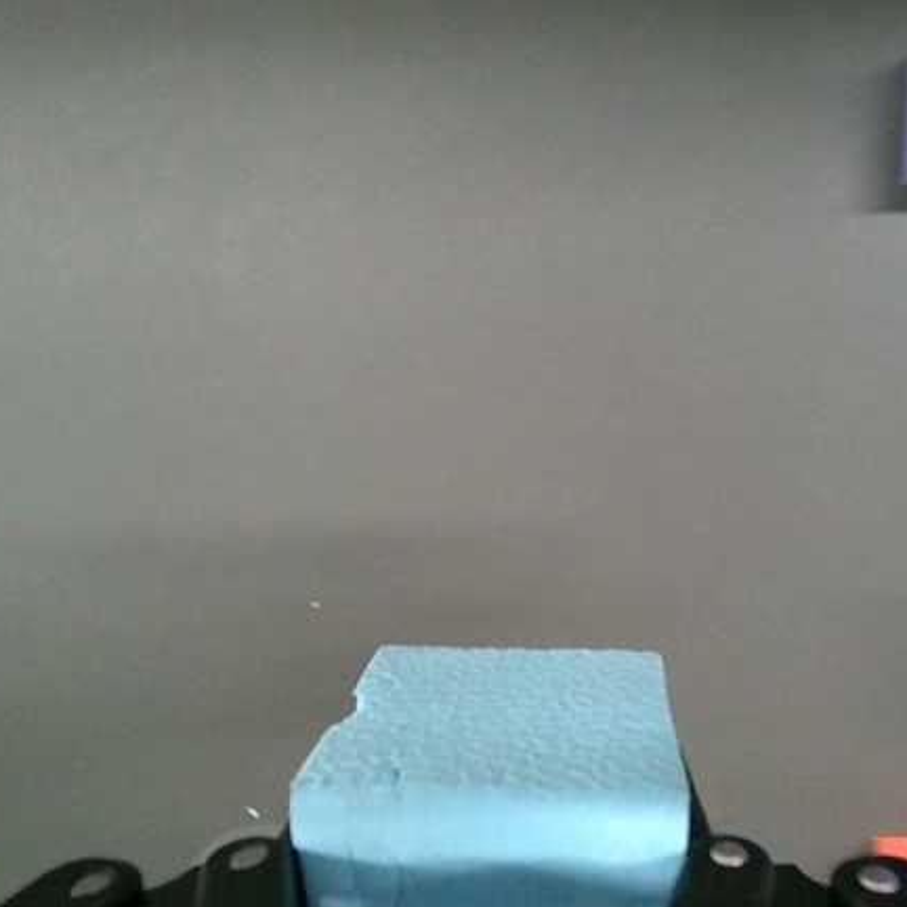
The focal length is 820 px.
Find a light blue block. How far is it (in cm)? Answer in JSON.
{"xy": [492, 817], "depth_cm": 11.3}
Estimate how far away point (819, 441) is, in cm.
42.2
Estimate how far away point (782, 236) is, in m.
0.40
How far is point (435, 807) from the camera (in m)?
0.11
